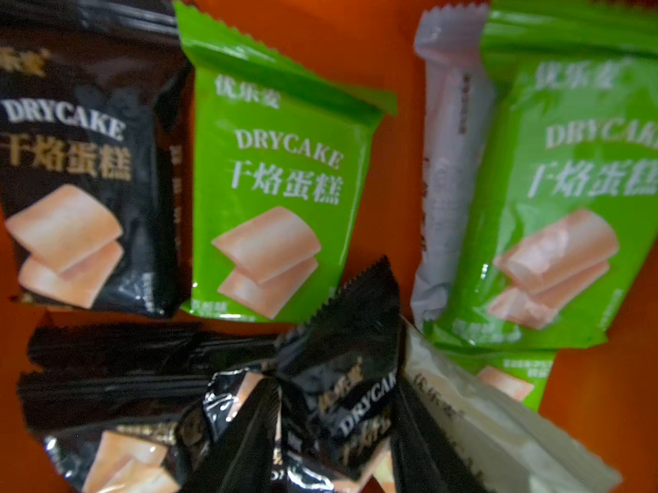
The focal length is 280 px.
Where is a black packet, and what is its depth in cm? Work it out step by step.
Position in the image: (338, 353)
Endpoints: (277, 367), (396, 377)
Size in pixels = sqrt((396 - 277)**2 + (377 - 367)**2) = 119 px
True size ~ 3.3 cm
Distance from the camera = focal length * true size / size in pixels = 280 * 3.3 / 119 = 7.8 cm
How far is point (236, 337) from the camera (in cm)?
9.8
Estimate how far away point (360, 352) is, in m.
0.076
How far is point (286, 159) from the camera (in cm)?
7.4
